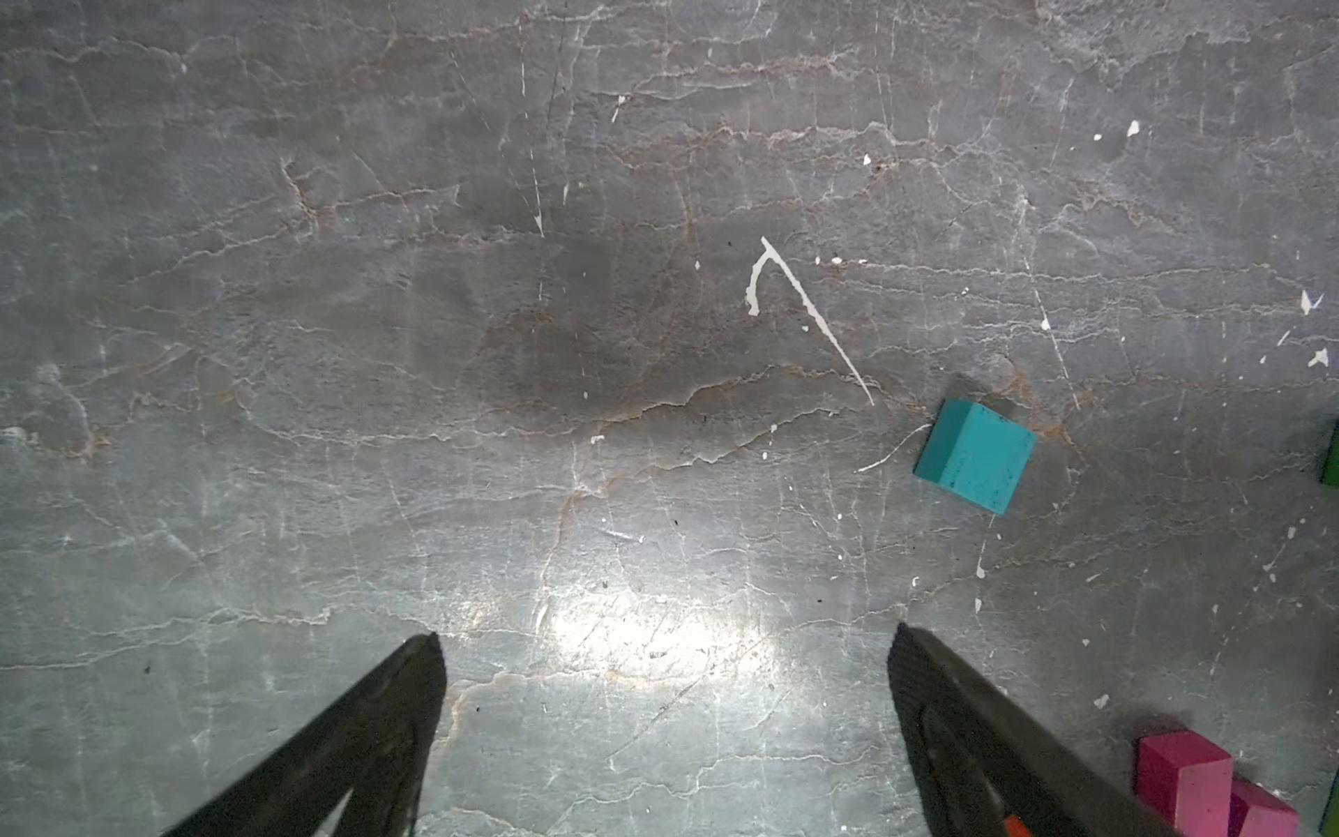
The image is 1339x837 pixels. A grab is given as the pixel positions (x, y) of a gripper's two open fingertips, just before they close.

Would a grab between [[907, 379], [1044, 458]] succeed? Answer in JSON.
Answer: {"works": true}

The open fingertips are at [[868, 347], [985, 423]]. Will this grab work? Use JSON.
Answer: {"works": false, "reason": "finger_hits_object"}

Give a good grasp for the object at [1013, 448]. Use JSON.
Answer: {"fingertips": [[903, 422], [1015, 494]]}

